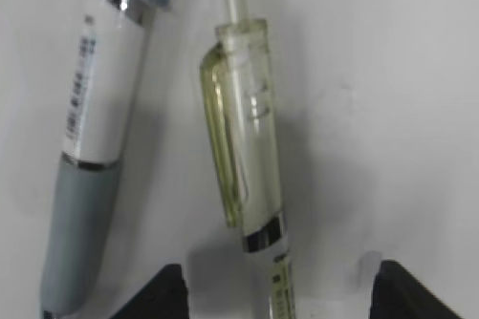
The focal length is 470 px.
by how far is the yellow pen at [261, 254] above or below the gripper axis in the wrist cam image up by 13 millimetres
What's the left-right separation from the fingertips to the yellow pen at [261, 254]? left by 4 millimetres
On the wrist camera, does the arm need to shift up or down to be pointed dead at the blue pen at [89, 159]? up
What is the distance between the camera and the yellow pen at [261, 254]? 108 millimetres
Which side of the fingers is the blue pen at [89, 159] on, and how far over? left by 39 millimetres
